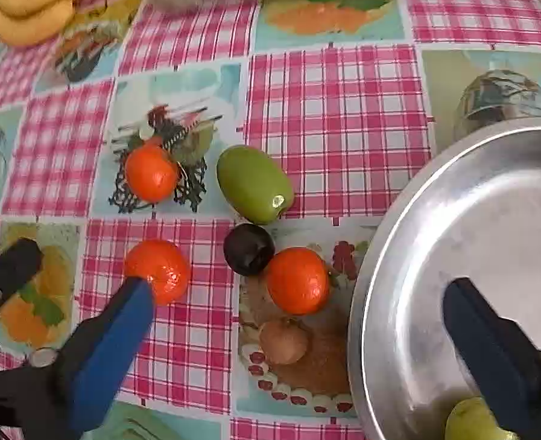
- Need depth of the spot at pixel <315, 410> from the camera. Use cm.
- Somewhere near 19.7 centimeters.
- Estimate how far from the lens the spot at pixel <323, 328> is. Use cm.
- Roughly 20.9 centimeters from the viewpoint.
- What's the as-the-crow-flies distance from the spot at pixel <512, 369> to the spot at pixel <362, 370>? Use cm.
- Roughly 11.0 centimeters in a straight line.
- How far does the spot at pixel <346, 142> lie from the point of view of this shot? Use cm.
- 23.0 centimeters.
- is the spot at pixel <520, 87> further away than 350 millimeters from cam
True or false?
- false
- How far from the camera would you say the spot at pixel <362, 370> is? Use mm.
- The depth is 166 millimeters.
